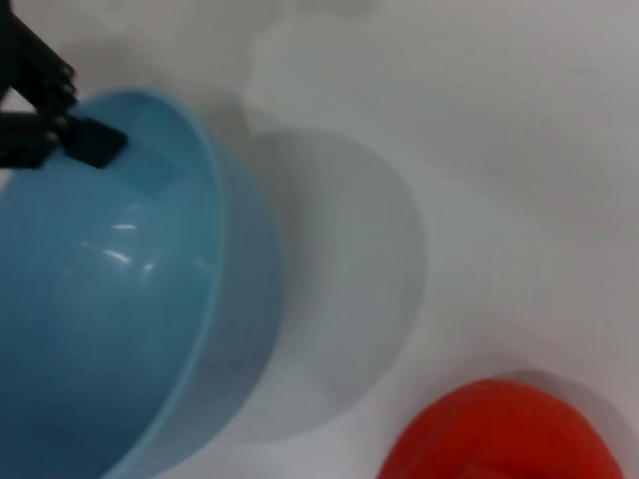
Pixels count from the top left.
Give the depth of the point seen at (111,310) relative to the camera. (in millimeters)
295
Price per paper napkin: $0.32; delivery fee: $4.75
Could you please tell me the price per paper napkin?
$0.32 per napkin
How distant is the point seen at (111,310) from the surface at (324,267) in millimeters?
107
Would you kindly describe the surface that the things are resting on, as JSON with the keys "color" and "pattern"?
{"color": "white", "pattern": "plain"}
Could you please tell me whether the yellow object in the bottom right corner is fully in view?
The object in the bottom right corner is actually red, and it is only partly in view.
how far is it the surface at (258,60) to the surface at (26,240)
(in millimeters)
152
Say how far the surface at (53,250) is from the surface at (230,435). (in millimeters)
121
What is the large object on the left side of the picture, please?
It is a blue, rounded, open container, like a cup or bowl.
